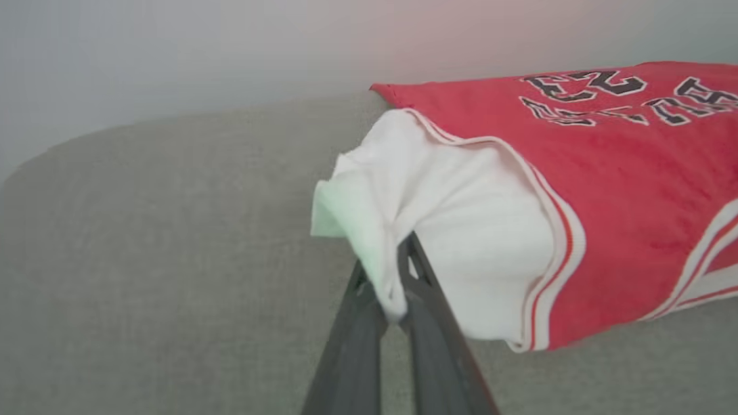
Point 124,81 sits 41 centimeters from the camera.
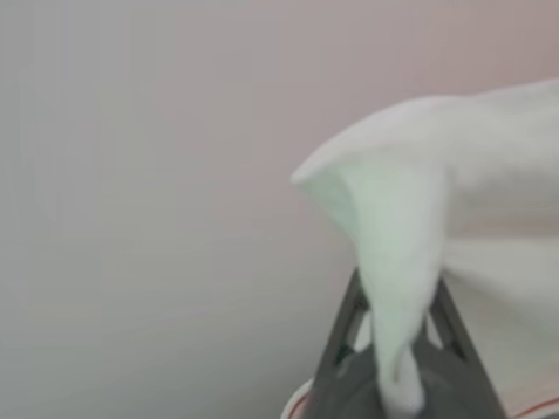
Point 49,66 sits 32 centimeters from the camera.
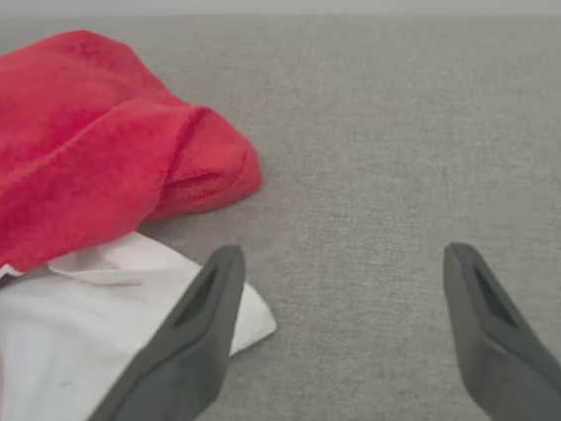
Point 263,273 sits 23 centimeters from the camera.
